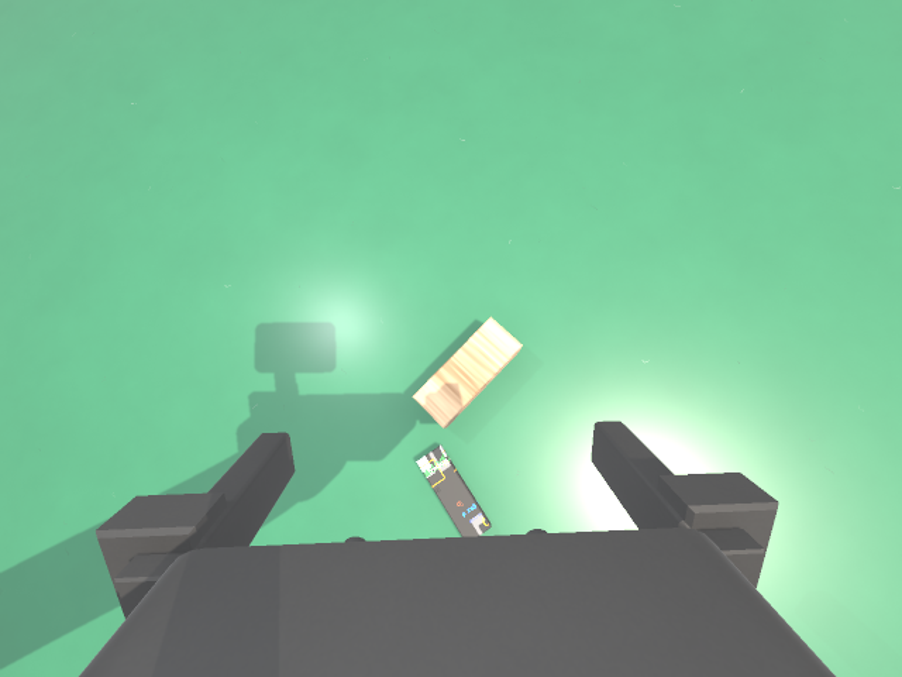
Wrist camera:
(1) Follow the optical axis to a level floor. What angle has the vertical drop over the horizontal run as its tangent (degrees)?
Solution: 76°.
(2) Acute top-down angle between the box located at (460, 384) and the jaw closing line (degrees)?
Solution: 43°.
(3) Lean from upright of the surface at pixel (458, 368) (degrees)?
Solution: 90°.
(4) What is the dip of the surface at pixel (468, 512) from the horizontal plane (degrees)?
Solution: 0°.
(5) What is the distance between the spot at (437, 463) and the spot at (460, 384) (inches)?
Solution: 2.4 inches.
